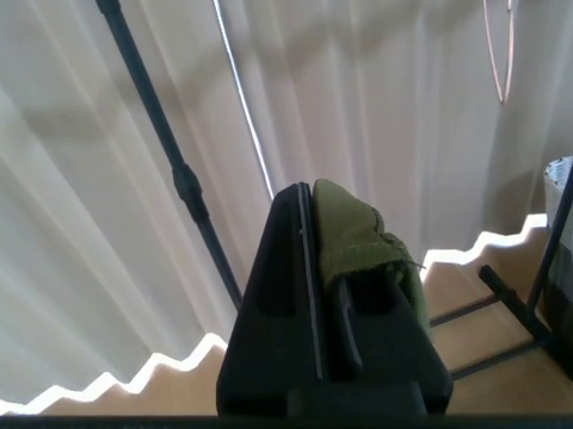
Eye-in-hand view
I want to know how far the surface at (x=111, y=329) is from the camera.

Approximately 109.8 centimetres

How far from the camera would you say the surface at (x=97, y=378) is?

Approximately 121.3 centimetres

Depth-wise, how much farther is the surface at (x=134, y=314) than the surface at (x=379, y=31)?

Approximately 29.7 centimetres

